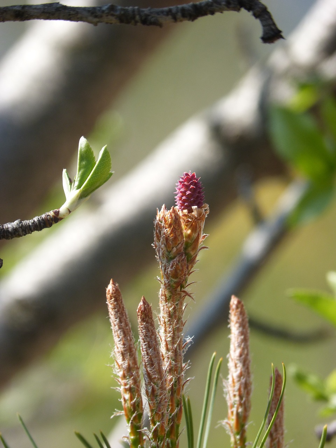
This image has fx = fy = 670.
how long the young green leaf near <85, 177> in real life
Give it in centimetres. Digits only.
1.8
I'd like the real length of the green leaf near <84, 163>, please. Give it in centimetres. Digits only.
1.1
